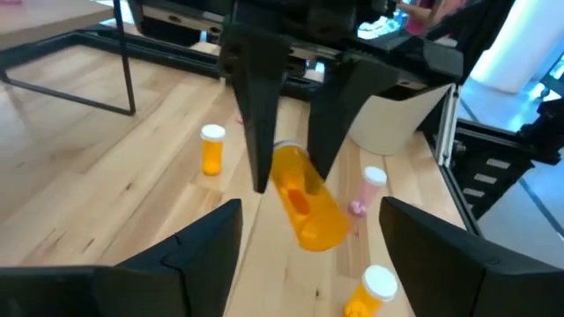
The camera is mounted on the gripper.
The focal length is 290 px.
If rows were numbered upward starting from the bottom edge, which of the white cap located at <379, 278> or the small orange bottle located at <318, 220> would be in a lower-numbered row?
The white cap
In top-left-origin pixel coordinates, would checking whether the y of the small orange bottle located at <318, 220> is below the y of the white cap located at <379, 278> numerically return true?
Yes
